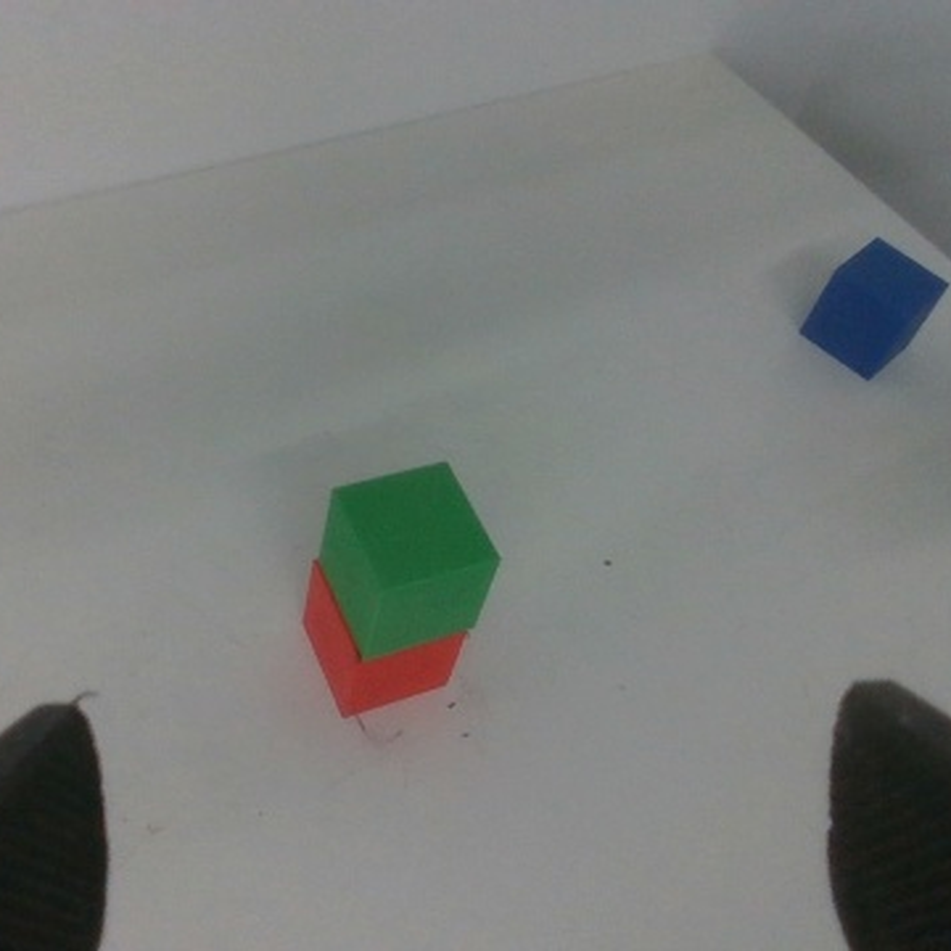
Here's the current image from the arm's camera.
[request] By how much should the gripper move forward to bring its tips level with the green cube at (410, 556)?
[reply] Roughly 30.7 cm ahead of the tips.
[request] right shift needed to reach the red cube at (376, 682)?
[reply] no
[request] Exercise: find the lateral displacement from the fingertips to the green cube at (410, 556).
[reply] For the green cube at (410, 556): 0.9 cm to the left.
